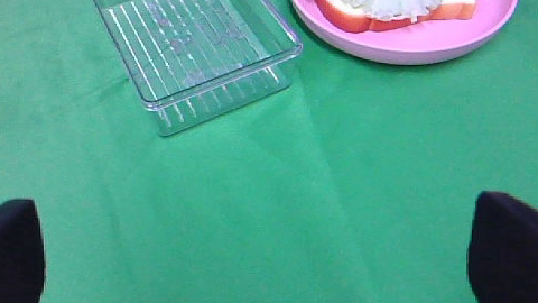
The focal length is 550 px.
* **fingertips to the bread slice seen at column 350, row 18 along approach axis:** 15.2 inches
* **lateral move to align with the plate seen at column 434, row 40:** right: 6.5 inches
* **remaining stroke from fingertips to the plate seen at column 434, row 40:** 14.7 inches
